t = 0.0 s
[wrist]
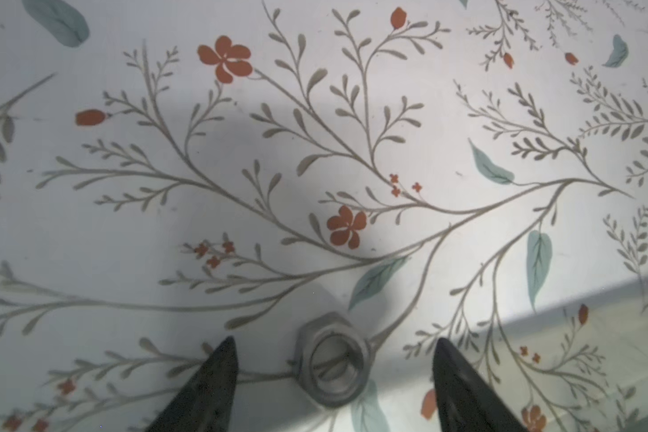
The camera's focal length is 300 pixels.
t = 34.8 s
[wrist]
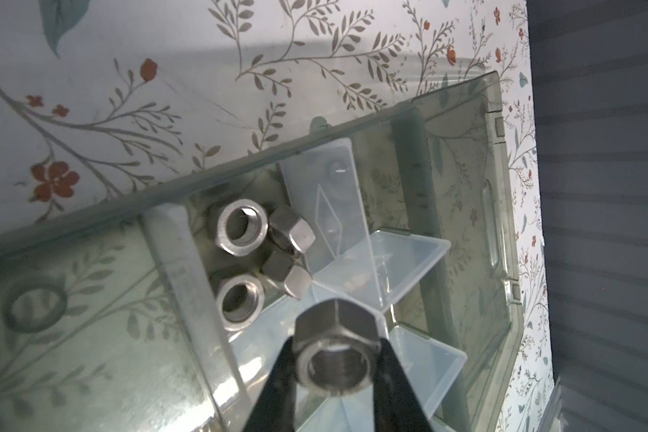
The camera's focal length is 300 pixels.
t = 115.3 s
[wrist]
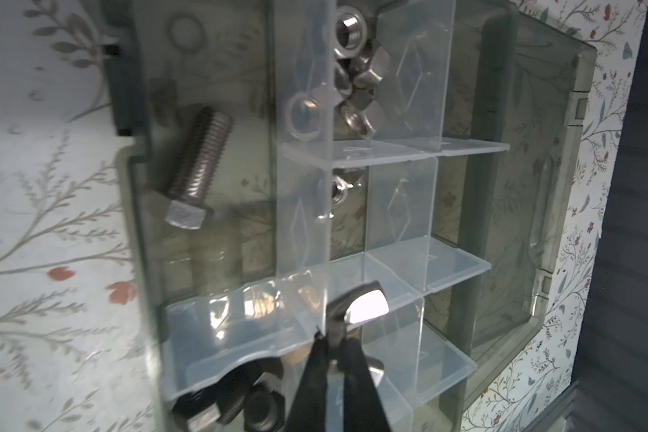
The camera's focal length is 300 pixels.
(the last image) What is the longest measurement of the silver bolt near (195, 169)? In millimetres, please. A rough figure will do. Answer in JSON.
{"result_mm": 50}

